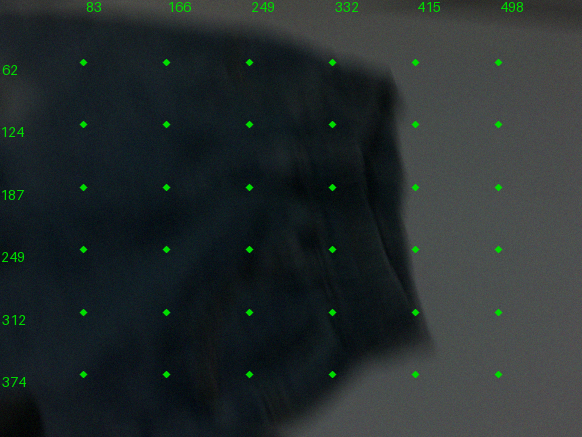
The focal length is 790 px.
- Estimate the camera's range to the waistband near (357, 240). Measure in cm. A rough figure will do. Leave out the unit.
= 47
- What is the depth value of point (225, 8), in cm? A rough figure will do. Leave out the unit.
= 66
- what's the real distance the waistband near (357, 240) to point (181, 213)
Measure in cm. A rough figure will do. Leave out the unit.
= 11
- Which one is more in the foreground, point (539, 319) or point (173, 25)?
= point (539, 319)
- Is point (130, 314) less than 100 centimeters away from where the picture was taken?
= yep
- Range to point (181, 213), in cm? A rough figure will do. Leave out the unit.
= 47
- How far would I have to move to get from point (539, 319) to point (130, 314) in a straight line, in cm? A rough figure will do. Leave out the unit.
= 23
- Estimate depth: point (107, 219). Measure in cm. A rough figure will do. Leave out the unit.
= 48
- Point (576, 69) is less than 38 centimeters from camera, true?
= nope
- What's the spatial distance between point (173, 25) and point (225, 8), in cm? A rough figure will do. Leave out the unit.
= 6
